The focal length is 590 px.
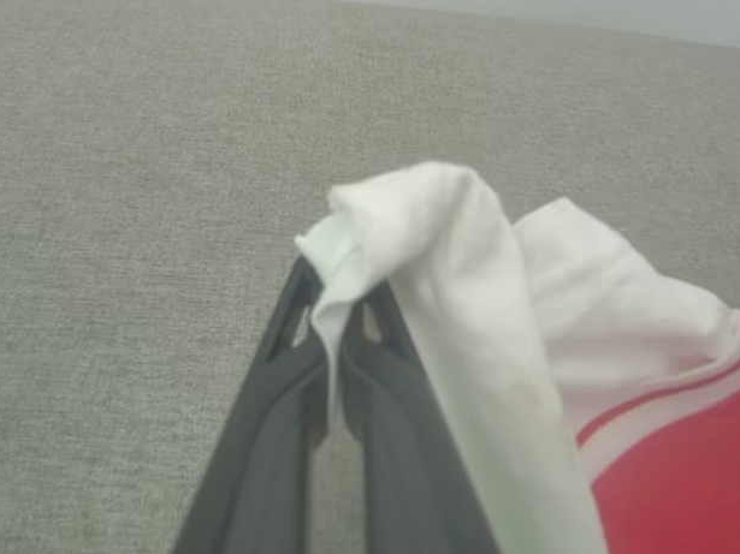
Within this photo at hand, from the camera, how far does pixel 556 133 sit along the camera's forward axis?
322mm

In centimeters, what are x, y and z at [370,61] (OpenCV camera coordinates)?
(0.0, -13.5, 35.9)

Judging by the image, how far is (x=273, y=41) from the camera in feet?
1.21

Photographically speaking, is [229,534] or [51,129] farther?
[51,129]

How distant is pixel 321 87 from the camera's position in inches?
12.99

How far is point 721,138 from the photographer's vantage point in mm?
339

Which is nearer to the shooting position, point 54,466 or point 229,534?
point 229,534

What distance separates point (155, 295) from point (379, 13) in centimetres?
29.4

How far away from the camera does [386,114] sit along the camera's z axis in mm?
316

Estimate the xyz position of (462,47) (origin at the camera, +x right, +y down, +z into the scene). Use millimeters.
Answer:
(63, -157, 389)

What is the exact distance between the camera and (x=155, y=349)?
211 millimetres

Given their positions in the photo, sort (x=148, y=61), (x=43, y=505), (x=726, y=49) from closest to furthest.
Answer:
(x=43, y=505) → (x=148, y=61) → (x=726, y=49)

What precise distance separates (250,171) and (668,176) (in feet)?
0.71

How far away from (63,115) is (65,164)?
0.04 meters

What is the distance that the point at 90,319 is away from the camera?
216 mm

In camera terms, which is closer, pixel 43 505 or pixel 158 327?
pixel 43 505

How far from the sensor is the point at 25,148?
0.887 ft

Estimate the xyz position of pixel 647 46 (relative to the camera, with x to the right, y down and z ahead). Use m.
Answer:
(0.210, -0.175, 0.429)

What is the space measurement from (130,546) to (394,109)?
239mm

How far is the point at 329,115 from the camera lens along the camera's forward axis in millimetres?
311

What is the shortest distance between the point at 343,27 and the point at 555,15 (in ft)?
1.11

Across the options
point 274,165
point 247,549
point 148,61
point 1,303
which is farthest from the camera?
point 148,61

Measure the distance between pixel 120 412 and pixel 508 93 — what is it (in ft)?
0.90
